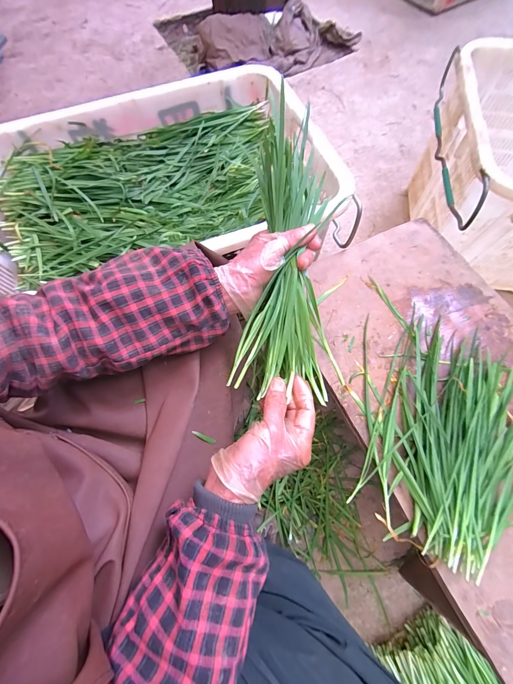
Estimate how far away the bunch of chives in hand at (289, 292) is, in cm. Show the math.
Opposite edges: (283, 79), (239, 386)
Real size ≈ 37.8 cm
Apparent size = √((283 − 239)² + (386 − 79)²) = 310 px
Focal length ≈ 290 px
Distance = focal length × real size / apparent size = 290 × 37.8 / 310 = 35.4 cm
